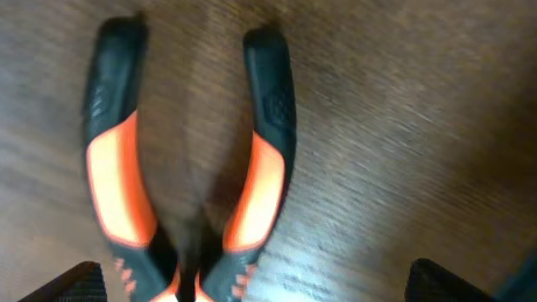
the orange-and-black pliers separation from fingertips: 1.4 inches
